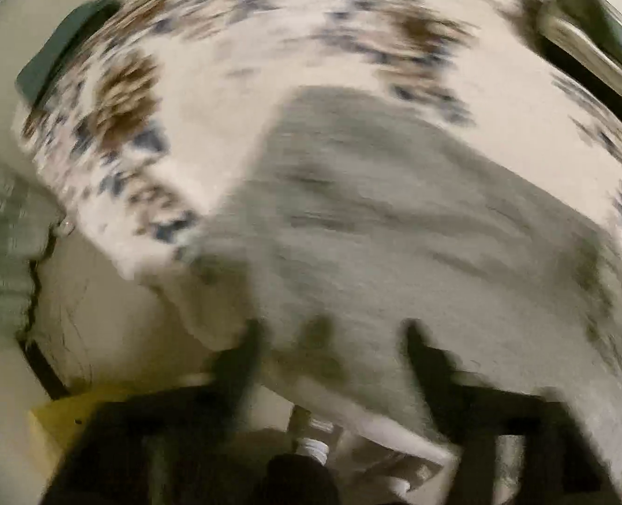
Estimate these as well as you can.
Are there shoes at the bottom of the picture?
Yes, there are shoes at the bottom.
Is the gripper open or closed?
The gripper is open.
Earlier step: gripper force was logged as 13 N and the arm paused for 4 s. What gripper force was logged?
13 N
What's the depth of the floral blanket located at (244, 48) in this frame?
19.1 cm
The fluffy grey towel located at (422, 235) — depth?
16.8 cm
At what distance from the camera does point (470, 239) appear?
16.6 cm
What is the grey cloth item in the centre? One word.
Towel
